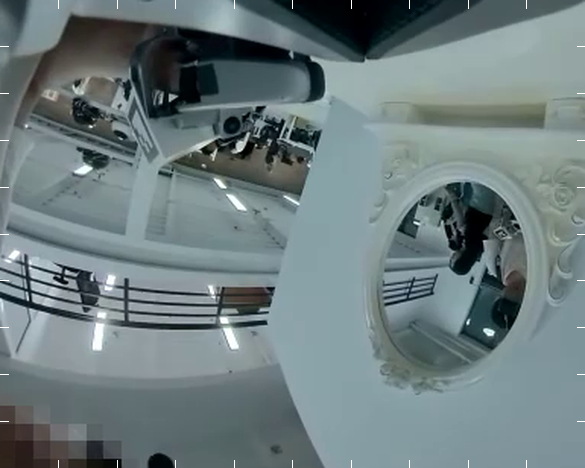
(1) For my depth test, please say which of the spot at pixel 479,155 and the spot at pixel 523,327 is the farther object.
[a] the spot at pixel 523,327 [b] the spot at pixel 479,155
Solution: [b]
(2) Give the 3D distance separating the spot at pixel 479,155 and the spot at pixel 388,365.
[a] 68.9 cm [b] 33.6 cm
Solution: [a]
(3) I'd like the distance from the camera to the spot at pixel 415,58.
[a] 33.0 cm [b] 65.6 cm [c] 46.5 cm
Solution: [a]
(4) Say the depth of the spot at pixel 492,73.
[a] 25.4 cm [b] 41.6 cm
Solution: [a]
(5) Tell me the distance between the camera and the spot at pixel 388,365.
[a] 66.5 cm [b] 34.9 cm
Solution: [a]
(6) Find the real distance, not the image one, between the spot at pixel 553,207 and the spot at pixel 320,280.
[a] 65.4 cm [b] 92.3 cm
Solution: [b]
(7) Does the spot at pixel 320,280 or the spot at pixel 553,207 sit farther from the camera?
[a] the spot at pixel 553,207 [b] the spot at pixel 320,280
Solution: [b]
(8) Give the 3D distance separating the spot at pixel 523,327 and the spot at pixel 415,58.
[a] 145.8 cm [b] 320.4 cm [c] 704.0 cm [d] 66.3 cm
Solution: [d]
